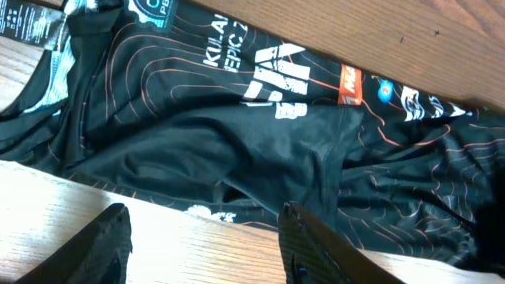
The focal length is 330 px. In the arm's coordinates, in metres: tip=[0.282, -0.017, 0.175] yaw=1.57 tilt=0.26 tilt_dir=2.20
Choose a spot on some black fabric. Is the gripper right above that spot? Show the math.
Black fabric: pixel (217, 124)
Going straight down, the gripper lands at: (157, 81)
Error right in the picture ≈ 0.049 m
Error up in the picture ≈ -0.037 m
Picture right, in the arm's axes = (cos(yaw), sin(yaw)) = (cos(1.57), sin(1.57)) = (0.001, 1.000)
Picture up, in the arm's axes = (-sin(yaw), cos(yaw)) = (-1.000, 0.001)
Move = error right * picture right + error up * picture up = 0.049 * (0.001, 1.000) + (-0.037) * (-1.000, 0.001) = (0.037, 0.049) m
Target = tip + move = (0.282, -0.017) + (0.037, 0.049) = (0.319, 0.032) m
Length of the move = sqrt(0.037^2 + 0.049^2) = 0.061 m
Lined up (within 0.02 m)? 0.061 >= 0.02, so no
